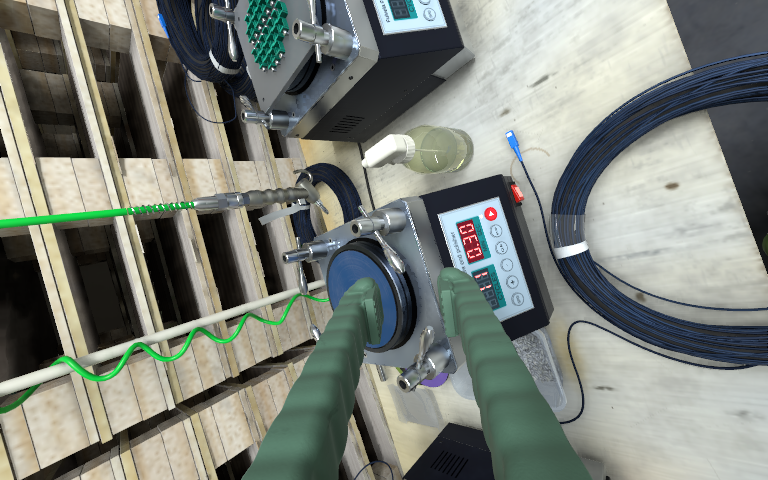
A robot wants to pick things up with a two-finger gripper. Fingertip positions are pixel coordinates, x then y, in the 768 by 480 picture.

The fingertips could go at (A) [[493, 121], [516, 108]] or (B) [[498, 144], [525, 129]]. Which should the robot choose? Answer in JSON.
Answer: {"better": "B", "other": "misses"}

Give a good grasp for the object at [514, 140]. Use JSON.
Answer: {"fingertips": [[502, 146], [525, 135]]}

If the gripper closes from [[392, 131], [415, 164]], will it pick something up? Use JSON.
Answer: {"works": true}

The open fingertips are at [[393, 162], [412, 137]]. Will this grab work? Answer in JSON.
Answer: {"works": false, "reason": "finger_hits_object"}

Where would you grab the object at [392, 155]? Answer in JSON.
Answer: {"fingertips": [[381, 179], [418, 128]]}

